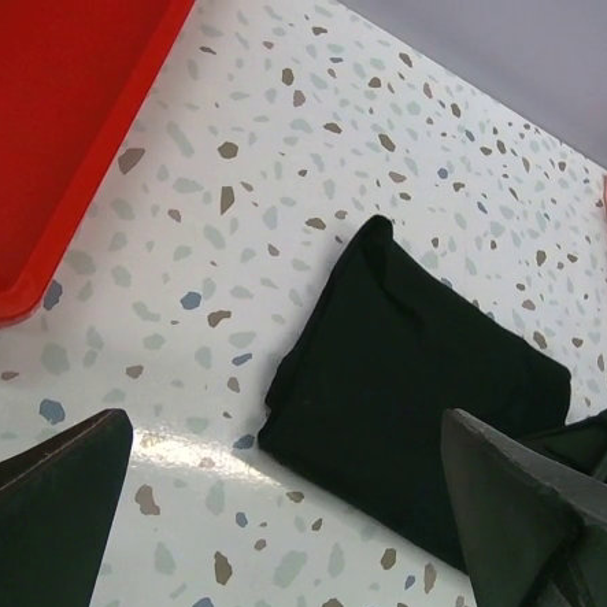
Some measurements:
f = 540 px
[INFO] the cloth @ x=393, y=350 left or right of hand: right
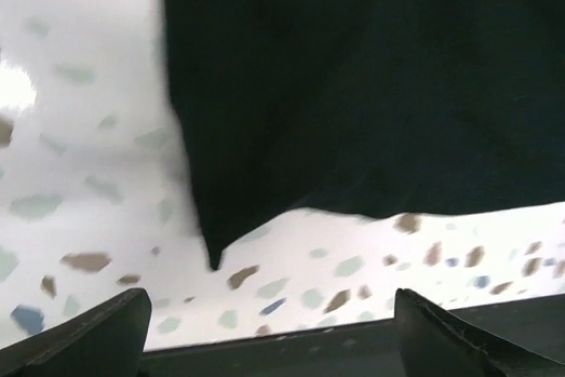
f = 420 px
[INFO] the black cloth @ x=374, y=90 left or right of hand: right
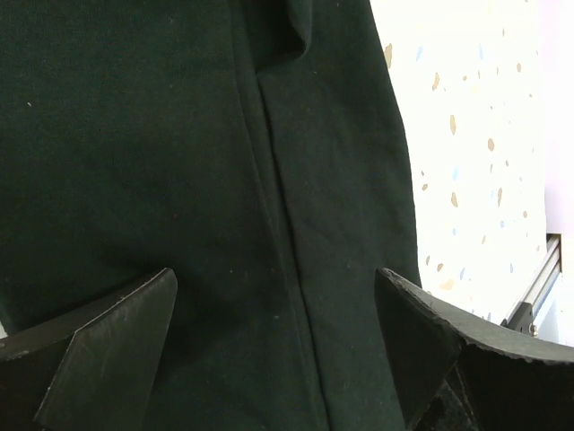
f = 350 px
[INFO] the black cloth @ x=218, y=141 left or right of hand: left
